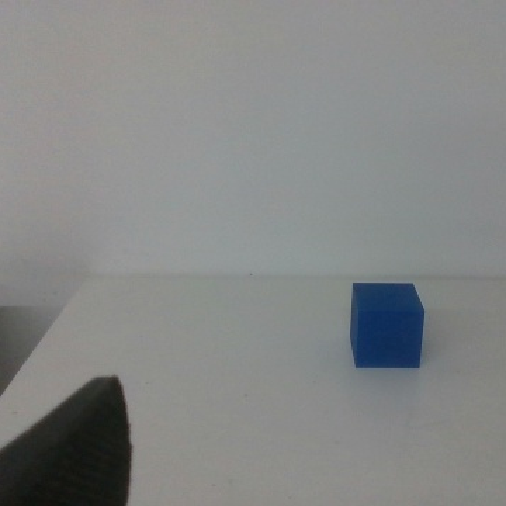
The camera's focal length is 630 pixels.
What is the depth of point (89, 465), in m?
0.099
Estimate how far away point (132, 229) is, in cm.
64.4
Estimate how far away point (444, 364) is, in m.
0.511
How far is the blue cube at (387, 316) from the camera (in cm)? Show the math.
True size ≈ 7.0 cm
Opposite edges: (387, 283), (387, 367)
Apparent size = 367 - 283 = 84 px
Distance from the camera = focal length · true size / apparent size = 630 · 7.0 / 84 = 52.5 cm
